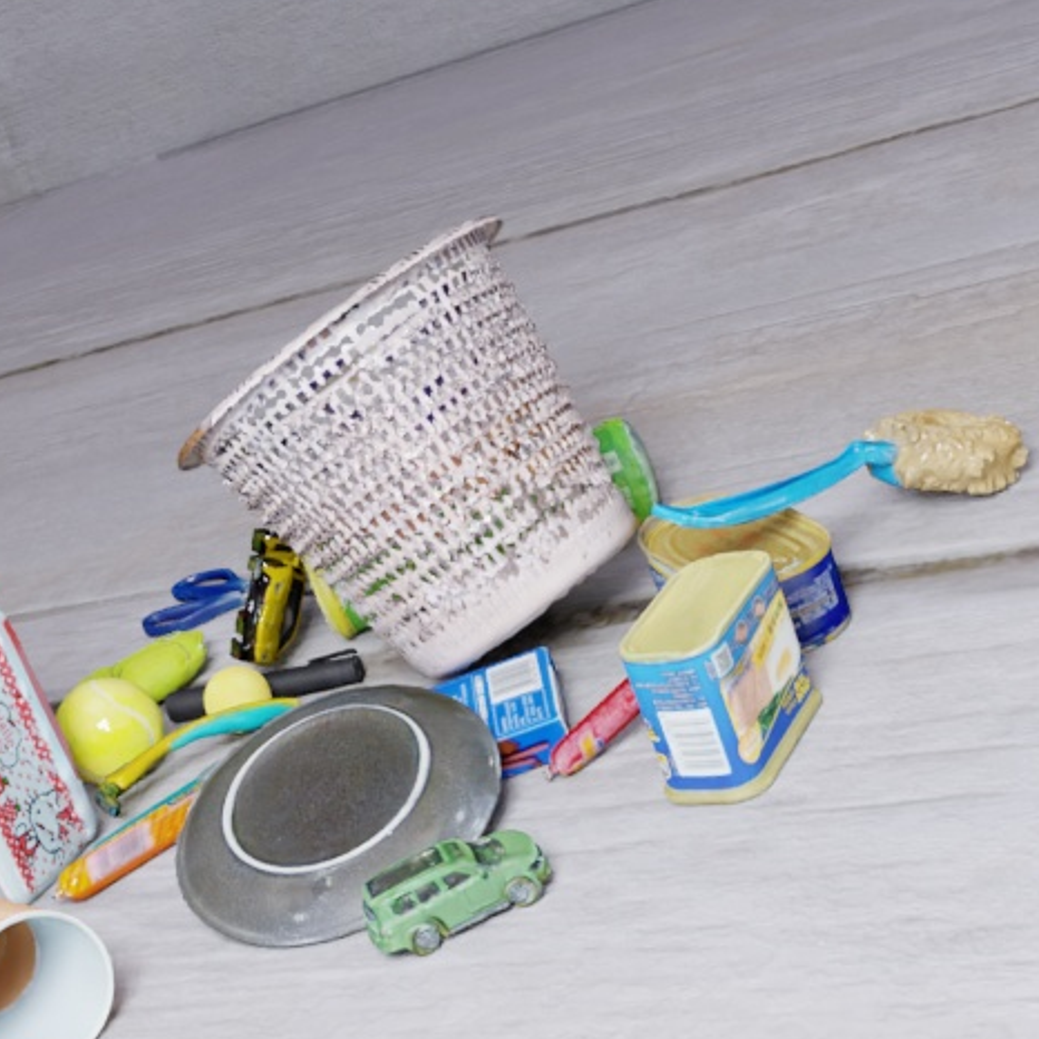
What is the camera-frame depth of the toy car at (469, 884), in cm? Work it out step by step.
Edges: (366, 931), (542, 847)
Actual span across the line of sight ~ 9.1 cm
Span in pixels = sqrt((542 - 366)**2 + (931 - 847)**2) = 195 px
Focal length ~ 2050 px
Distance = focal length * actual span / span in pixels = 2050 * 9.1 / 195 = 95.7 cm
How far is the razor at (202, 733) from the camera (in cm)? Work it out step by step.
Edges: (102, 808), (288, 700)
Actual span across the line of sight ~ 12.5 cm
Span in pixels = sqrt((288 - 102)**2 + (808 - 700)**2) = 215 px
Distance = focal length * actual span / span in pixels = 2050 * 12.5 / 215 = 119.2 cm
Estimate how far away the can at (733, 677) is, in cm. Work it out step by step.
Edges: (683, 567), (762, 793)
Actual span across the line of sight ~ 11.5 cm
Span in pixels = sqrt((762 - 683)**2 + (793 - 567)**2) = 239 px
Distance = focal length * actual span / span in pixels = 2050 * 11.5 / 239 = 98.6 cm
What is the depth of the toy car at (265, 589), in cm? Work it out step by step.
Edges: (283, 540), (259, 665)
Actual span across the line of sight ~ 8.1 cm
Span in pixels = sqrt((283 - 259)**2 + (665 - 540)**2) = 127 px
Distance = focal length * actual span / span in pixels = 2050 * 8.1 / 127 = 130.7 cm
